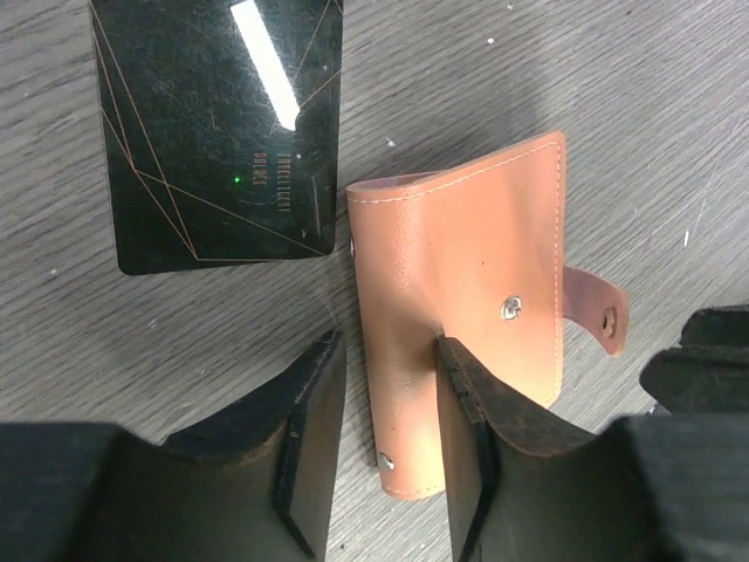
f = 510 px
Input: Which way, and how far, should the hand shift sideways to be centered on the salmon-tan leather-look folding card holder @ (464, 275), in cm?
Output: 2.2 cm to the right
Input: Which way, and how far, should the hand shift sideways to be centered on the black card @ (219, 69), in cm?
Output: 3.6 cm to the left
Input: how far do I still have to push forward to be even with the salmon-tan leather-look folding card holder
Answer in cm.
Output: 1.2 cm
